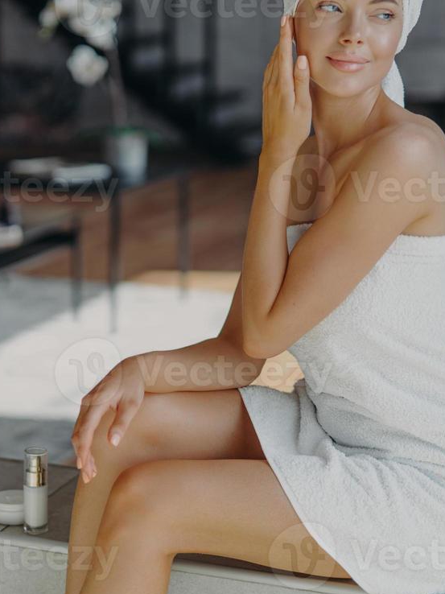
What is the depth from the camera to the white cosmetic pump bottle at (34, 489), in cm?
191.5
